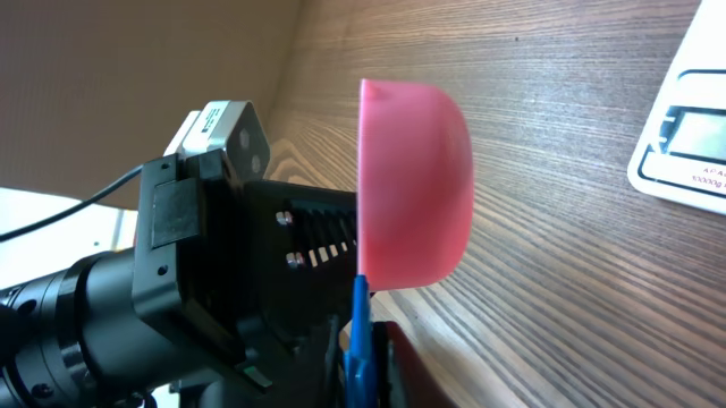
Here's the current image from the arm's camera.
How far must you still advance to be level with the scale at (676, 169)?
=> About 100 millimeters.
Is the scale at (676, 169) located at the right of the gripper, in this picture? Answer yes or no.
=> Yes.
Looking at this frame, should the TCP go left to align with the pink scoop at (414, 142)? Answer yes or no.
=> No.
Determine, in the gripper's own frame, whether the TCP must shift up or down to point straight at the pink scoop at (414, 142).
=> Go up.
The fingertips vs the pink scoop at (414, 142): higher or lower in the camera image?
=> The fingertips are lower in the camera image.
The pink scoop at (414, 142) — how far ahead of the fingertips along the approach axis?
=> 37 millimeters or so.
